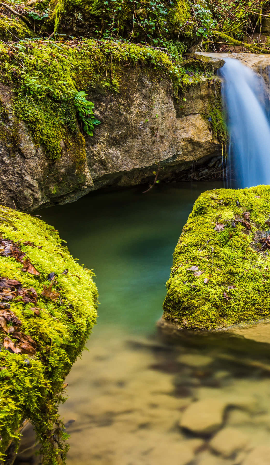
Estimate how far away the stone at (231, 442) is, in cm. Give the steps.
Endpoints: (240, 431), (217, 453)
Actual span ≈ 25.1 cm
Apparent span = sqrt((240 - 217)^2 + (453 - 431)^2) = 32 px
Focal length ≈ 280 px
Depth = focal length * actual span / apparent span = 280 * 25.1 / 32 = 219.6 cm
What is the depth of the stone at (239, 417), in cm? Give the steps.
Endpoints: (227, 417), (252, 419)
Actual span ≈ 22.2 cm
Apparent span = sqrt((252 - 227)^2 + (419 - 417)^2) = 25 px
Depth = focal length * actual span / apparent span = 280 * 22.2 / 25 = 248.6 cm
